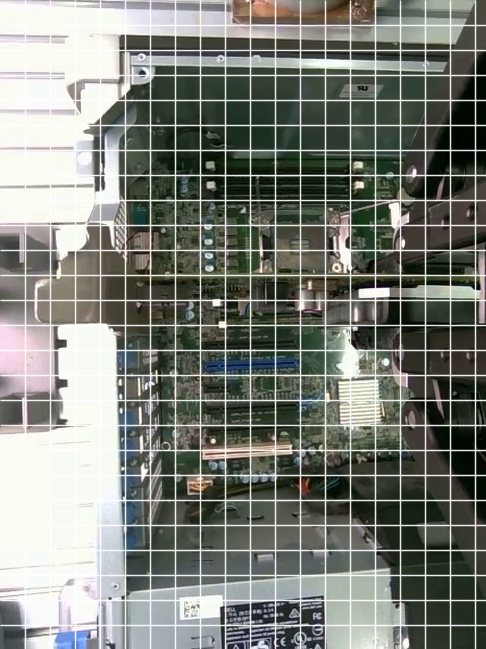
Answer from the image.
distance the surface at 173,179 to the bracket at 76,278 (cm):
32.4
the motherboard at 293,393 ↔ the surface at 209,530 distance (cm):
14.6
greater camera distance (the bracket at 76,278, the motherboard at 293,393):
motherboard
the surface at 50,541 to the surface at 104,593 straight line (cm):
20.2
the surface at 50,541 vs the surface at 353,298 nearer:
surface at 353,298
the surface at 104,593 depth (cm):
22.9
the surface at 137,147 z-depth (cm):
30.0
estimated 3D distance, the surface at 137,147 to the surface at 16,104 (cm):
21.1
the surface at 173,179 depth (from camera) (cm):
39.7
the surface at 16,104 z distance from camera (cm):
40.8
